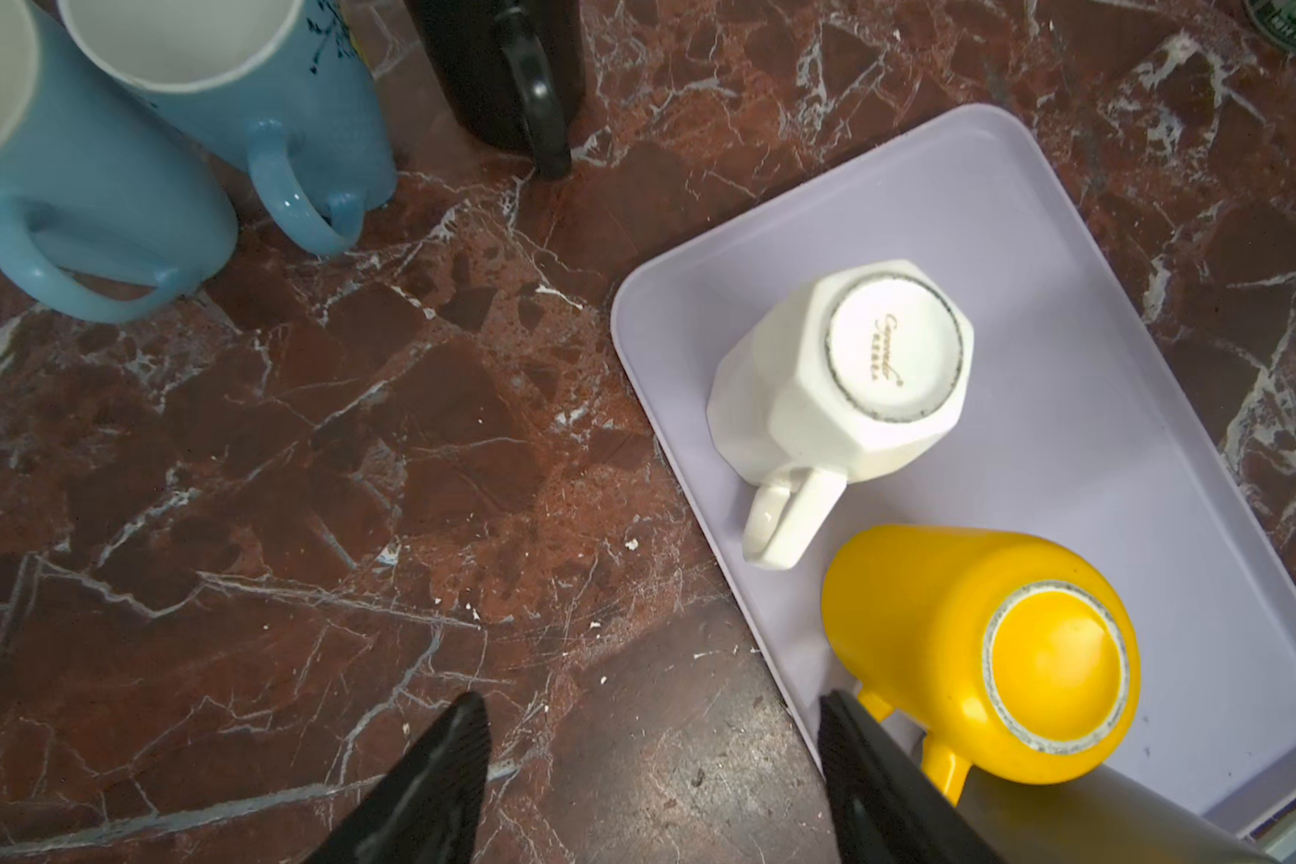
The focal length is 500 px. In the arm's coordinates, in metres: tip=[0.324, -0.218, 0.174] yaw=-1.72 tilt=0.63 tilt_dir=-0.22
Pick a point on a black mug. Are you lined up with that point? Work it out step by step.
Black mug: pixel (504, 47)
Spot straight below the gripper: (634, 598)
Error right in the image ≈ -0.056 m
Error up in the image ≈ 0.216 m
Image right, in the arm's axes = (cos(yaw), sin(yaw)) = (cos(-1.72), sin(-1.72)) = (-0.149, -0.989)
Image up, in the arm's axes = (-sin(yaw), cos(yaw)) = (0.989, -0.149)
Move = error right × image right + error up × image up = -0.056 × (-0.149, -0.989) + 0.216 × (0.989, -0.149) = (0.222, 0.023) m
New position = tip + move = (0.324, -0.218) + (0.222, 0.023) = (0.546, -0.195) m
Length of the move = √(0.222² + 0.023²) = 0.223 m
Lined up (within 0.02 m)? 0.223 ≥ 0.02, so no
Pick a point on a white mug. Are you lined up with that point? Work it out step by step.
White mug: pixel (841, 383)
Spot straight below the gripper: (634, 598)
Error right in the image ≈ 0.063 m
Error up in the image ≈ 0.076 m
Image right, in the arm's axes = (cos(yaw), sin(yaw)) = (cos(-1.72), sin(-1.72)) = (-0.149, -0.989)
Image up, in the arm's axes = (-sin(yaw), cos(yaw)) = (0.989, -0.149)
Move = error right × image right + error up × image up = 0.063 × (-0.149, -0.989) + 0.076 × (0.989, -0.149) = (0.066, -0.074) m
New position = tip + move = (0.324, -0.218) + (0.066, -0.074) = (0.390, -0.292) m
Length of the move = √(0.066² + (-0.074)²) = 0.099 m
Lined up (within 0.02 m)? 0.099 ≥ 0.02, so no
